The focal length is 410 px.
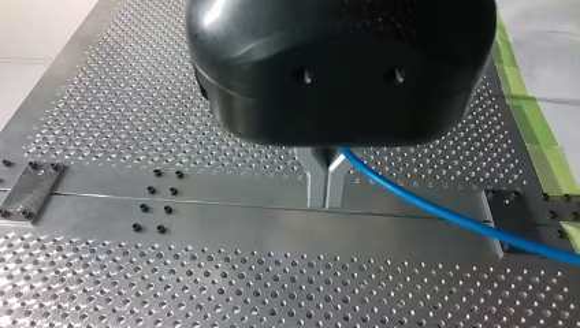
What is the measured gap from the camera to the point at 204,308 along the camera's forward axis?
45.3cm

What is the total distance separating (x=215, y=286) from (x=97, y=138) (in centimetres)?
30.9

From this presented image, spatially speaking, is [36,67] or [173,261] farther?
[36,67]

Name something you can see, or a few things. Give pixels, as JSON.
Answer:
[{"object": "blue cable", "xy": [438, 212]}]

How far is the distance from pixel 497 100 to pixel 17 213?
726mm

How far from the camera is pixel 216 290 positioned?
465 mm

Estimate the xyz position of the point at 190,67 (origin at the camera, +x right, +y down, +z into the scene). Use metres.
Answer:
(-0.184, -0.194, 0.737)

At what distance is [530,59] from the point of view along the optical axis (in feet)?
2.559

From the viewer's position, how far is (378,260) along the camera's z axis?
49.5 cm

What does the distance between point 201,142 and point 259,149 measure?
3.41 inches

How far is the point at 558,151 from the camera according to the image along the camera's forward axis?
2.035 feet

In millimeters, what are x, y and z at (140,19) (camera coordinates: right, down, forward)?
(-309, -314, 834)

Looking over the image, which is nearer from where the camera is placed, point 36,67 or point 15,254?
point 15,254

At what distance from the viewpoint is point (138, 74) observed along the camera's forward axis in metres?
0.720

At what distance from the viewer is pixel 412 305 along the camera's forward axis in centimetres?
45.9

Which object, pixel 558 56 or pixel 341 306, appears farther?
pixel 558 56

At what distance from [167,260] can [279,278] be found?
134 millimetres

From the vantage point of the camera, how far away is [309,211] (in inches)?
21.27
